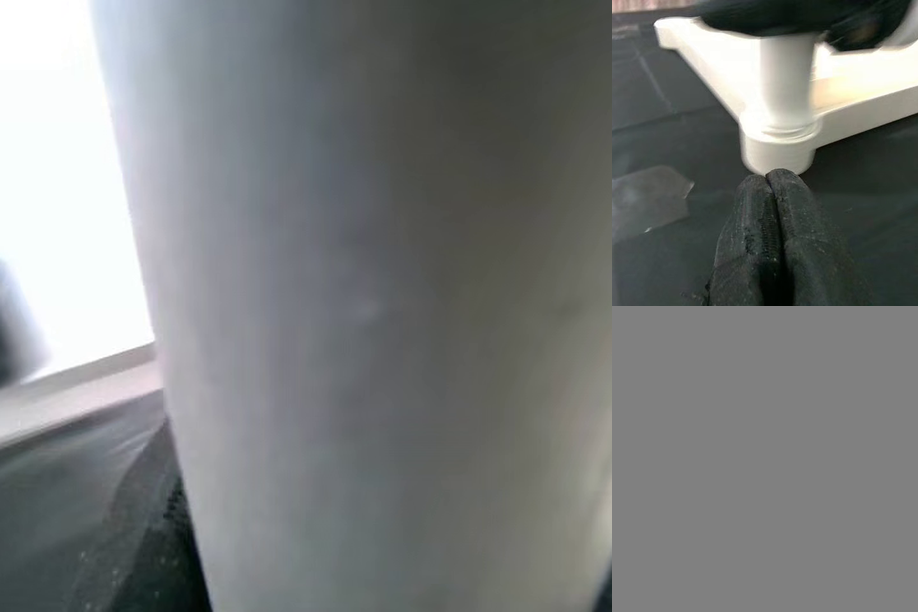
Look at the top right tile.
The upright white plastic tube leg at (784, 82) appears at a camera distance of 143 mm.
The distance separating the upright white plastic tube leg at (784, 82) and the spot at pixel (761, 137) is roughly 38 mm.
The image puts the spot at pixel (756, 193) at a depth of 77 mm.
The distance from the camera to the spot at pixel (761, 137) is 164 mm.
